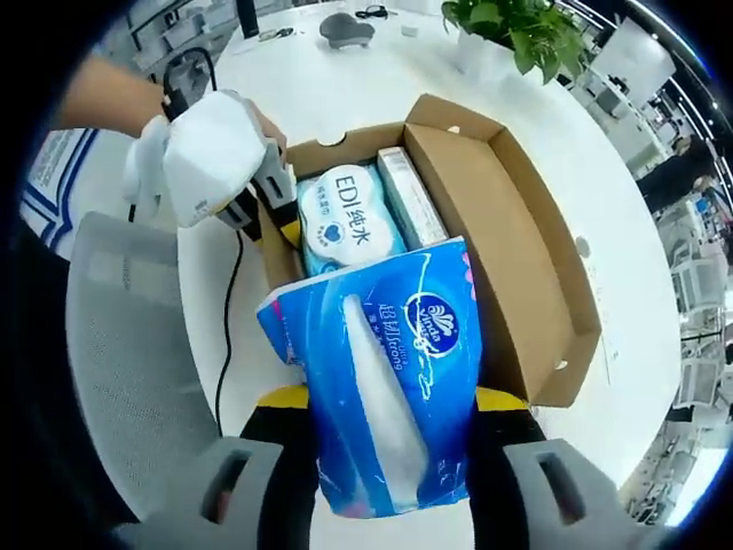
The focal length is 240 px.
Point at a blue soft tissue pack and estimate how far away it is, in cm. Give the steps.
Position in the image: (347, 222)
Edge pixels: (302, 226), (385, 205)
Size in the image = √((385 - 302)² + (226 - 205)²) = 86 px
Actual size ≈ 7.7 cm
Distance = focal length · actual size / size in the image = 240 · 7.7 / 86 = 21.5 cm
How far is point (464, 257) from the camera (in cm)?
8.3
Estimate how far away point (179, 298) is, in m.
0.23
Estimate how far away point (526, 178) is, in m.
0.25
